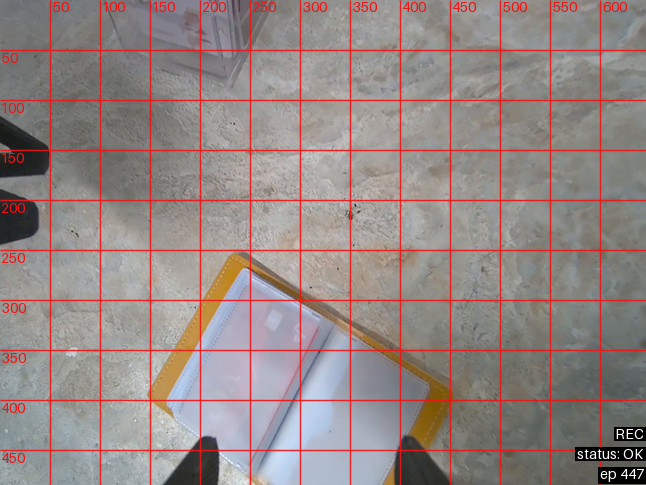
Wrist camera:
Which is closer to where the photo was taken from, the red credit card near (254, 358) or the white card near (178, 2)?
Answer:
the red credit card
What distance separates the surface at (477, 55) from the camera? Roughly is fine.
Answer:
253 millimetres
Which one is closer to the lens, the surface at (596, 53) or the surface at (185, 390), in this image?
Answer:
the surface at (185, 390)
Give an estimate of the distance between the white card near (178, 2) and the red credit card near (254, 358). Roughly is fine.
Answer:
249 millimetres
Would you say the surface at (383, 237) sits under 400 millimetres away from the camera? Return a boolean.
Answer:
true
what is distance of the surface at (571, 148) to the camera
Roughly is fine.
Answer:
228 millimetres
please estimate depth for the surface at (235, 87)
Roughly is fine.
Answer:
266 millimetres
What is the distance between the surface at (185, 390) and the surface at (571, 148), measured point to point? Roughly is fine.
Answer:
284 millimetres
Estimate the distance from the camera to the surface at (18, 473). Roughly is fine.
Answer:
200 millimetres
